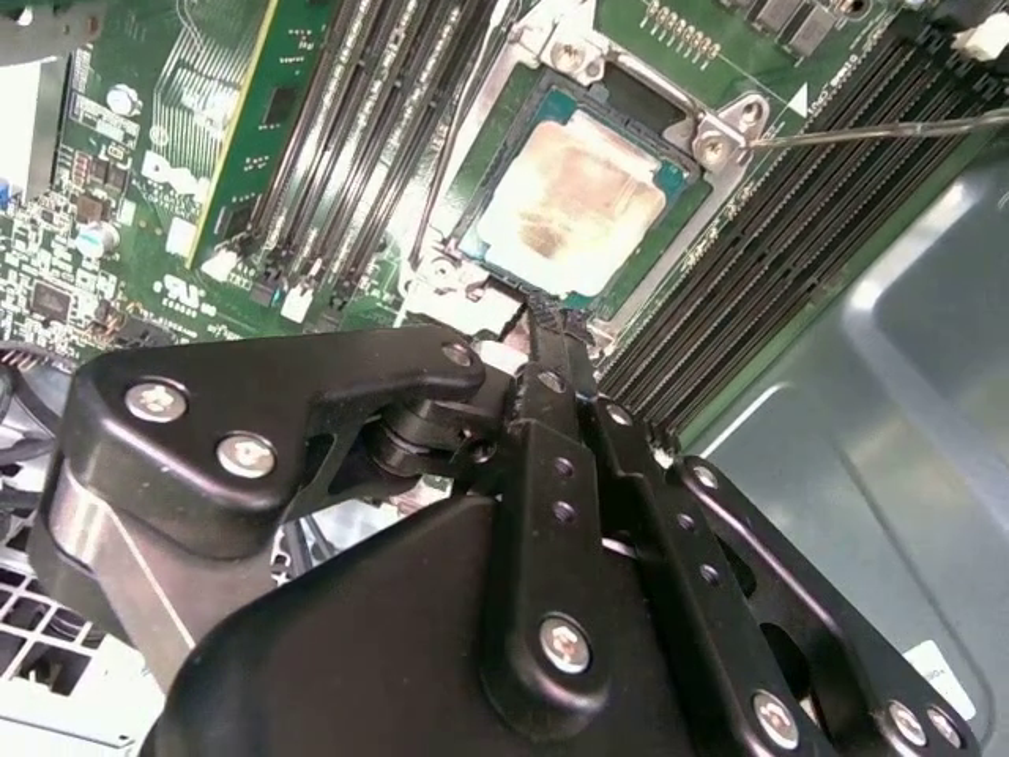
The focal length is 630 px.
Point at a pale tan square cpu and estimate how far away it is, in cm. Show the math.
Location: (576, 207)
Edge pixels: (526, 280), (620, 136)
Size in the image = sqrt((620 - 526)**2 + (280 - 136)**2) = 172 px
Real size ~ 4.8 cm
Depth = focal length * real size / size in the image = 630 * 4.8 / 172 = 17.6 cm
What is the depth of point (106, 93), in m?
0.17
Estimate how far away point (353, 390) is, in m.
0.09
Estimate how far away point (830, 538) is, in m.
0.17
